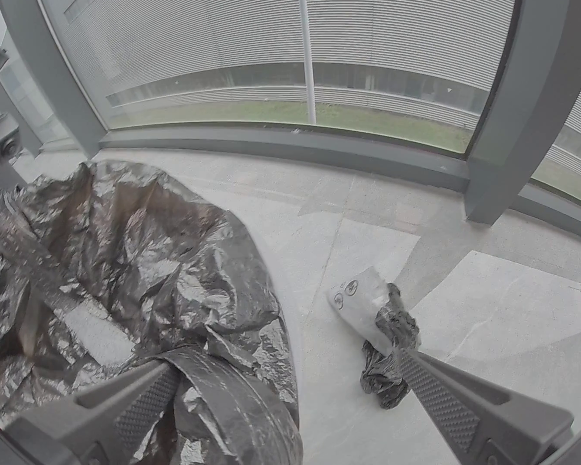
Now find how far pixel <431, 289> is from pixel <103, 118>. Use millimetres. 1313 millimetres
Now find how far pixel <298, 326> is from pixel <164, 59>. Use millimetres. 772 millimetres
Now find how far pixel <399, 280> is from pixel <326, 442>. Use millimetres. 275 millimetres
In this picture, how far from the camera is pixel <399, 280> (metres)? 0.353 metres
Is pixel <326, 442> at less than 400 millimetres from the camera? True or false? true
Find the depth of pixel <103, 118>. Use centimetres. 76.2 centimetres
